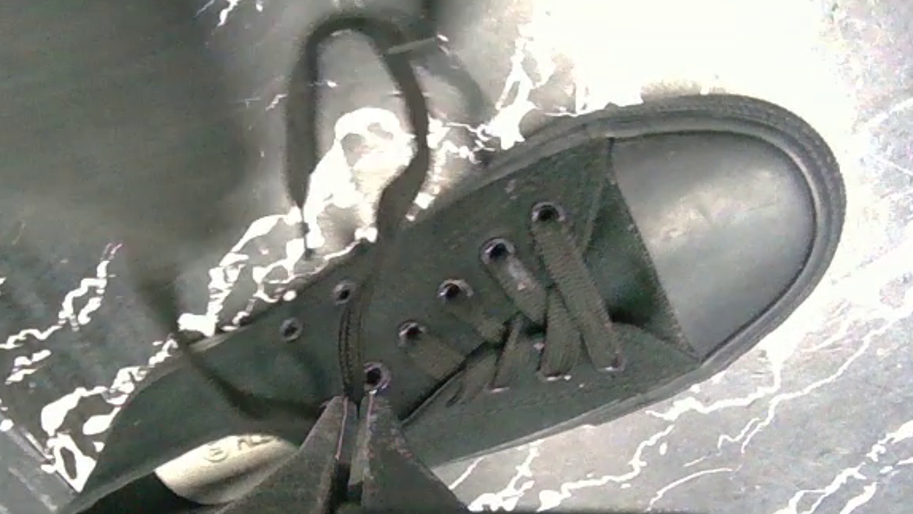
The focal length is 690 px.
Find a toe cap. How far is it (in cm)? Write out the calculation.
Pixel: (713, 186)
Opposite edges: (690, 133), (767, 306)
Apparent size = √((767 - 690)² + (306 - 133)²) = 189 px
True size ≈ 4.9 cm
Distance = focal length × true size / apparent size = 690 × 4.9 / 189 = 17.9 cm
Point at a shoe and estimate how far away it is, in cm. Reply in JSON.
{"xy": [609, 264], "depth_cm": 17.9}
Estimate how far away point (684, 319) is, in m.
0.18
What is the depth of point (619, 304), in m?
0.18
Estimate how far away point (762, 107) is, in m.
0.17
